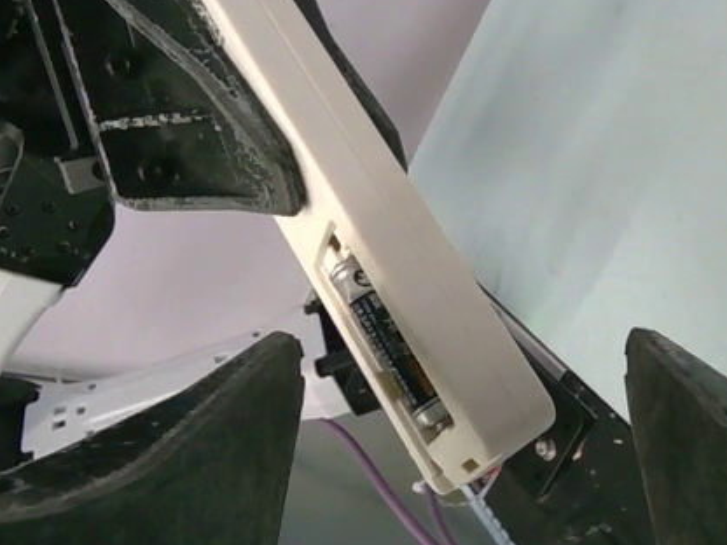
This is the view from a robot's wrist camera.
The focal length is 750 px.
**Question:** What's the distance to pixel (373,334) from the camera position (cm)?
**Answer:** Its depth is about 16.6 centimetres.

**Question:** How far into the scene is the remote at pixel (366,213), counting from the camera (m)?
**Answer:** It's about 0.162 metres away.

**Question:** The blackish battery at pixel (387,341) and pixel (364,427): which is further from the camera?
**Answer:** The more distant is pixel (364,427).

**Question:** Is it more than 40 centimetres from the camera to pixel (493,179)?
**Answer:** yes

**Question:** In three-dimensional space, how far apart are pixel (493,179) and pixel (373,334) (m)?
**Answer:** Straight line: 0.485 metres.

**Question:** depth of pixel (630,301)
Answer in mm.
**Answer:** 476 millimetres from the camera.

